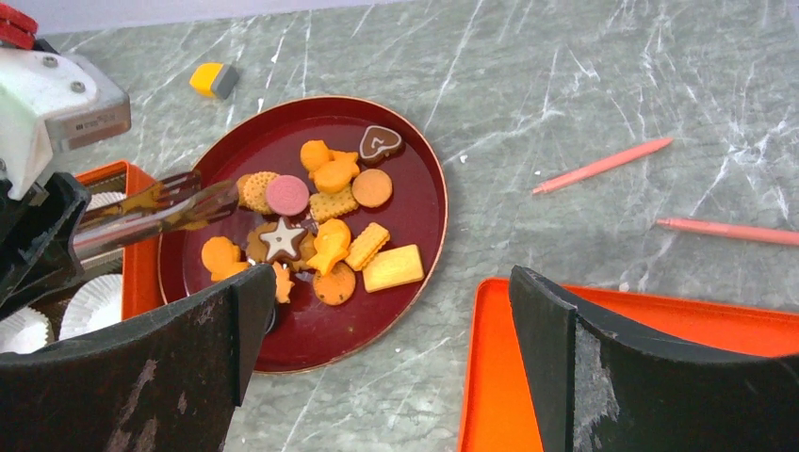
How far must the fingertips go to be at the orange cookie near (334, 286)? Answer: approximately 246 mm
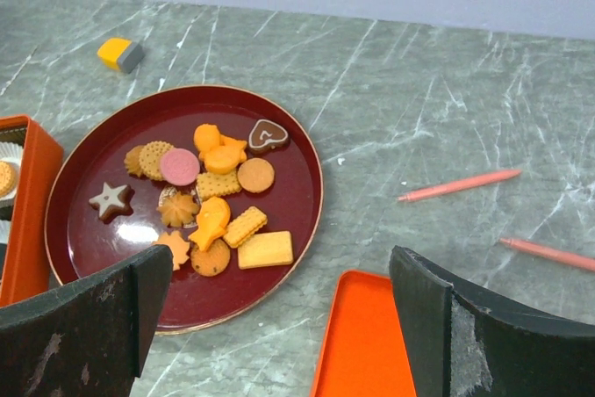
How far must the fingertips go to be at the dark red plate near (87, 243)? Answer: approximately 347 mm
